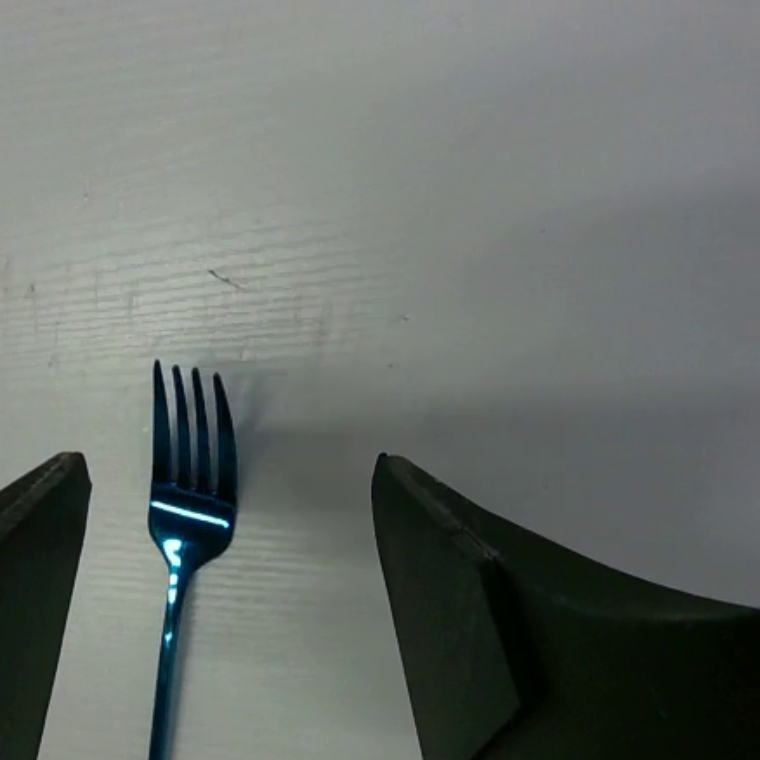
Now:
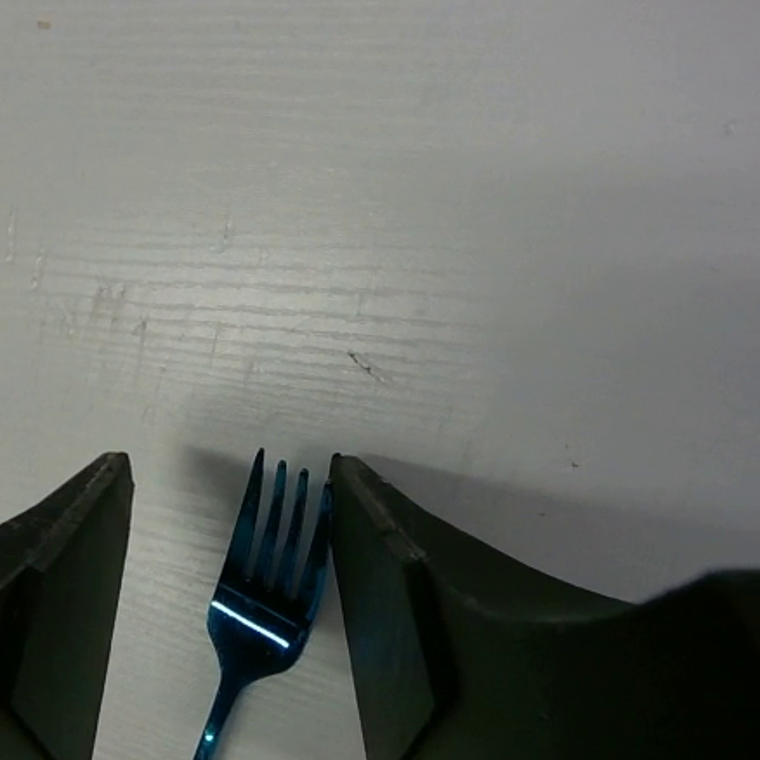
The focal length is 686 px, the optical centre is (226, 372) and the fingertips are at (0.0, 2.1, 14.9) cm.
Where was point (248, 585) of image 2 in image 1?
[176, 480]
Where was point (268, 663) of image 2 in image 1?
[210, 546]
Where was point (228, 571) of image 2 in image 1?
[157, 473]
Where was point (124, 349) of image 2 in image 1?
[19, 313]
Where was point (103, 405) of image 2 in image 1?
[11, 366]
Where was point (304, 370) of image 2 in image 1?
[175, 294]
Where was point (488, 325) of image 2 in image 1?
[316, 220]
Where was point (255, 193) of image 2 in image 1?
[103, 153]
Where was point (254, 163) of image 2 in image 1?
[96, 128]
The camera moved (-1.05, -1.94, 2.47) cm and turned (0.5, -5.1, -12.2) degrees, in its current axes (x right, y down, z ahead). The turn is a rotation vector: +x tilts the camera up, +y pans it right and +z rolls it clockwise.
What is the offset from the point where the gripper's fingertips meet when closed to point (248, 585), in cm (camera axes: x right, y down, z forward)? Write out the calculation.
Same point in image 1: (176, 480)
Lens distortion: small
Corrected for the turn = (176, 480) rotated by (-0.5, 5.1, 12.2) degrees = (214, 479)
Shift in y = 479 - 585 = -106 px
Pixels from centre = 479 - 372 = 107 px
Depth = (focal length × move down - pixels from centre × move ahead) / shift = (686 × (-1.94) - 107 × 2.47) / (-106) = (-1330.84 - 264.29) / (-106) = -1595.13 / (-106) = 15.0 cm
Right of the camera = (x - centre x) × depth / focal length = (248 - 226) × 15.0 / 686 = 0.5 cm
Down from the camera = (y - centre y) × depth / focal length = (585 - 372) × 15.0 / 686 = 4.7 cm
From the fingertips = (right, down, depth) - fingertips = (0.5, 4.7, 15.0) - (0.0, 2.1, 14.9) = (0.5, 2.6, 0.1) cm
Would the fingertips close on that exact spot? maybe
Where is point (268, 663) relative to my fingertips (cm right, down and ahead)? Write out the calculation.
Same point in image 1: (210, 546)
Lens distortion: small
Corrected for the turn = (210, 546) rotated by (-0.5, 5.1, 12.2) degrees = (234, 551)
Shift in y = 551 - 663 = -112 px
Pixels from centre = 551 - 372 = 179 px
Depth = (focal length × move down - pixels from centre × move ahead) / shift = (686 × (-1.94) - 179 × 2.47) / (-112) = (-1330.84 - 442.13) / (-112) = -1772.97 / (-112) = 15.8 cm
Right of the camera = (x - centre x) × depth / focal length = (268 - 226) × 15.8 / 686 = 1.0 cm
Down from the camera = (y - centre y) × depth / focal length = (663 - 372) × 15.8 / 686 = 6.7 cm
From the fingertips = (right, down, depth) - fingertips = (1.0, 6.7, 15.8) - (0.0, 2.1, 14.9) = (1.0, 4.6, 0.9) cm
Would the fingertips close on that exact spot? no
